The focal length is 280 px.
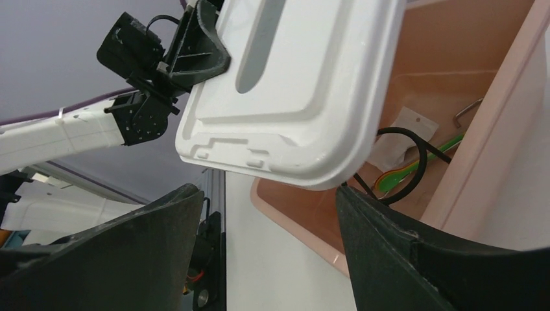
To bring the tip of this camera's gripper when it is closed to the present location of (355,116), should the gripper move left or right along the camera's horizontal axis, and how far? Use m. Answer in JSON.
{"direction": "right", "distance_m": 0.043}

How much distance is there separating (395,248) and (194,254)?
52.1 centimetres

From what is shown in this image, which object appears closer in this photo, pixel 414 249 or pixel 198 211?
pixel 414 249

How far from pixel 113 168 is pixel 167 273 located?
2.563 ft

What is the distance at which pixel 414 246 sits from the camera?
2.71 inches

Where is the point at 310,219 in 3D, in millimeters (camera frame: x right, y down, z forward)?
(51, 87, 370)

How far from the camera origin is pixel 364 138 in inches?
5.46

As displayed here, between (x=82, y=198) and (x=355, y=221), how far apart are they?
48.2 centimetres

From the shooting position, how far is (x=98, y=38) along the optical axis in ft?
1.78

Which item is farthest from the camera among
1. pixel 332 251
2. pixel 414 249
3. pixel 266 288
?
pixel 266 288

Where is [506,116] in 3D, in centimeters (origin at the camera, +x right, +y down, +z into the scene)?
(18.2, -2.9, 21.5)

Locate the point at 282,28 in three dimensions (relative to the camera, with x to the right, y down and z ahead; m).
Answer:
(0.007, -0.093, 0.207)

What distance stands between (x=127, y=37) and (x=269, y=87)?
217mm

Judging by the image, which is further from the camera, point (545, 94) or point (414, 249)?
point (545, 94)

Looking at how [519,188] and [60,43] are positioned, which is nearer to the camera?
[519,188]

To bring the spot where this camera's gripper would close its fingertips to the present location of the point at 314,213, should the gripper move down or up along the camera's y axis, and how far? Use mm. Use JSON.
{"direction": "down", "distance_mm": 63}

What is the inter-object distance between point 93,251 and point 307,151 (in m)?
0.11

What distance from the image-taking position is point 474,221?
235mm

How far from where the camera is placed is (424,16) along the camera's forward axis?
325mm

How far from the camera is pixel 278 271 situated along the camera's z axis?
433mm

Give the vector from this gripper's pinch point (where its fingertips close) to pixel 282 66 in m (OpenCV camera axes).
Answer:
(0.009, -0.078, 0.041)

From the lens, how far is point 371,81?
14.2 centimetres

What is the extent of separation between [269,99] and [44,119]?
33.9 centimetres

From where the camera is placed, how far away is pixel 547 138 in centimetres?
28.1

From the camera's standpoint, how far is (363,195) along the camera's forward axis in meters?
0.12

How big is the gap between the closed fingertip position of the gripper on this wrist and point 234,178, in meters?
0.54

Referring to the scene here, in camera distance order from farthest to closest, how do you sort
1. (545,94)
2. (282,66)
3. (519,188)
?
(545,94) → (519,188) → (282,66)
